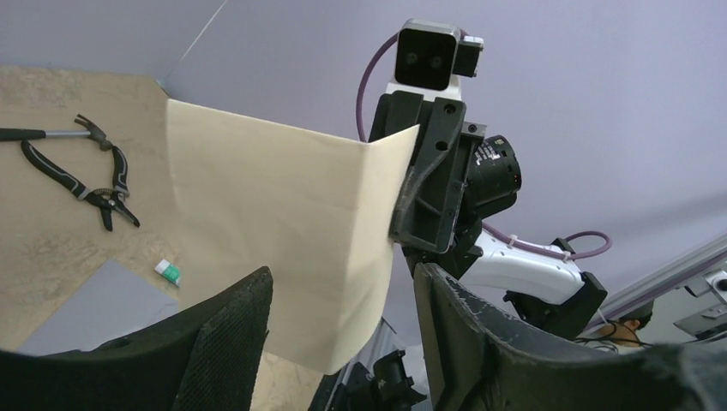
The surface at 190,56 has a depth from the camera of 849mm.
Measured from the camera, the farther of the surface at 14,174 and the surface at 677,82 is the surface at 677,82.
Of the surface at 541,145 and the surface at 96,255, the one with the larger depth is the surface at 541,145.
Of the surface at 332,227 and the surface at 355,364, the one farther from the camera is the surface at 355,364.
